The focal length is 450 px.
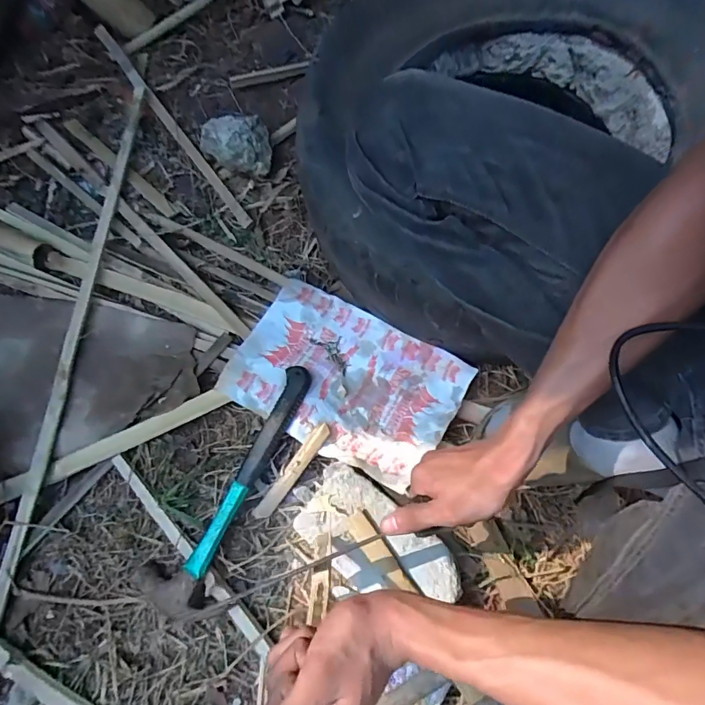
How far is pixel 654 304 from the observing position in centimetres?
30.2

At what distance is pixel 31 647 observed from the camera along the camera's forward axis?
1.774 feet

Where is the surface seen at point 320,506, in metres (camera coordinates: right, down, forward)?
(-0.037, 0.181, 0.522)

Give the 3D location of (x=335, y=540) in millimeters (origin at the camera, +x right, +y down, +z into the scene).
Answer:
(-20, 214, 507)

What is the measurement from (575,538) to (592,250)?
36.8 cm

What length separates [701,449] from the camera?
0.386m

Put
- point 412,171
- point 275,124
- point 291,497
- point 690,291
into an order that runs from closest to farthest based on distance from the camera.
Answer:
point 690,291
point 412,171
point 291,497
point 275,124

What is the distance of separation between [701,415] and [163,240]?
0.724 m

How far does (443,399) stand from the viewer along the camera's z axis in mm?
606

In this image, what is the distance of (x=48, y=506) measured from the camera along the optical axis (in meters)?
0.607

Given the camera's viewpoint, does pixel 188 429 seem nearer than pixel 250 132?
Yes

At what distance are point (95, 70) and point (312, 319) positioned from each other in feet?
2.143

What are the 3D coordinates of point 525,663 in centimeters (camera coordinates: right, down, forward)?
(10.3, 18.5, 26.6)

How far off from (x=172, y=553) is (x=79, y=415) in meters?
0.240

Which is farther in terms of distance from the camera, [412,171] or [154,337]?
[154,337]

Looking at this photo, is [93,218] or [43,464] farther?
[93,218]

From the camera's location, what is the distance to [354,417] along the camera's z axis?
61.4cm

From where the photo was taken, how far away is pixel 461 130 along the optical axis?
0.340 m

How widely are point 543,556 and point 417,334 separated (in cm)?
31.1

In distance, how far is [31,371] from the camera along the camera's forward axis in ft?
2.163

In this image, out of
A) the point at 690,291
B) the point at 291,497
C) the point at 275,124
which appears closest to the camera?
the point at 690,291

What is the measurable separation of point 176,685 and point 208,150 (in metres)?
0.752

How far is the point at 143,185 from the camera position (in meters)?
0.754
